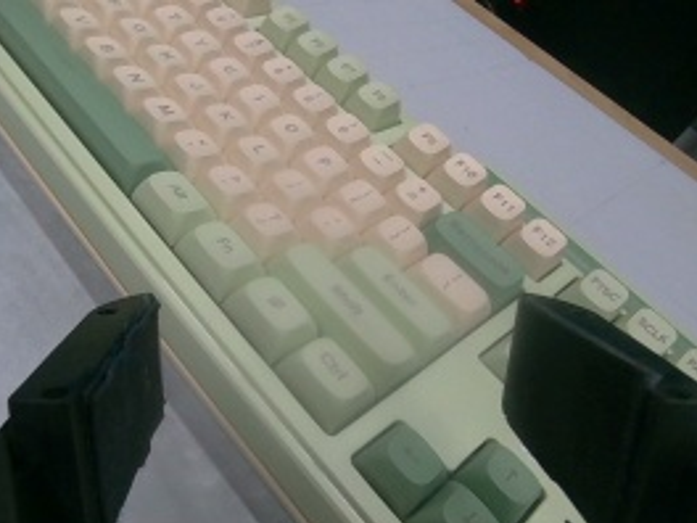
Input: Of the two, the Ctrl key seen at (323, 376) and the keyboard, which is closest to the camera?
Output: The Ctrl key is the nearer one.
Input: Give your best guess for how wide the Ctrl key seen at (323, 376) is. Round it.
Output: 2 centimeters or so.
